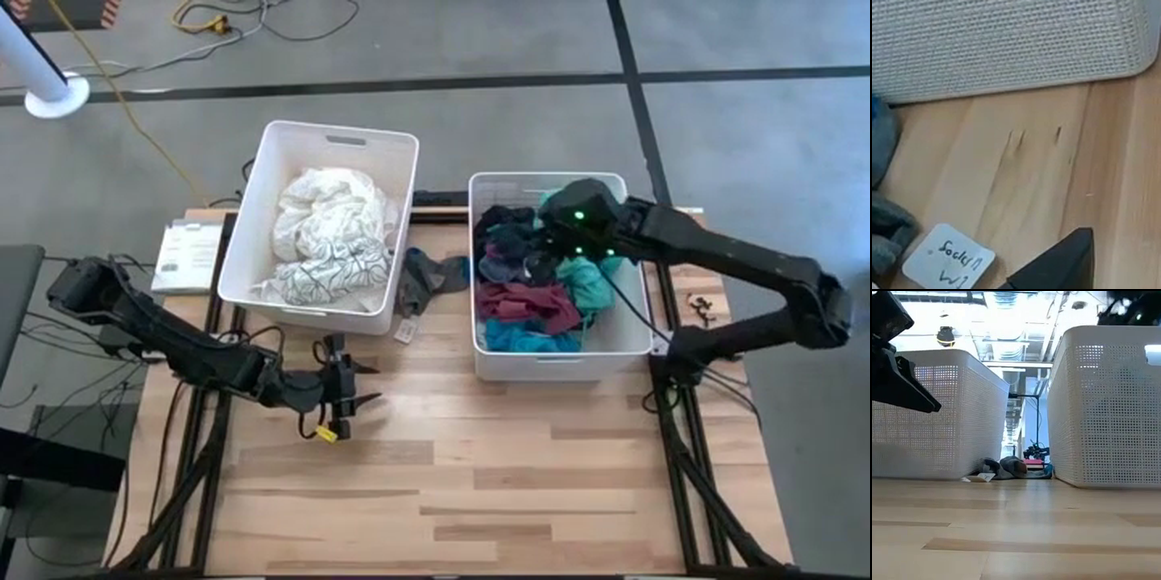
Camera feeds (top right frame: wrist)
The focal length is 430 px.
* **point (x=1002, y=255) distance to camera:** 24.4 cm
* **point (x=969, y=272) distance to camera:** 24.2 cm
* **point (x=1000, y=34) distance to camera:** 29.5 cm
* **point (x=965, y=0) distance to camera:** 27.9 cm
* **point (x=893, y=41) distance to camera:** 32.5 cm
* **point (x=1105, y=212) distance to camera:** 23.4 cm
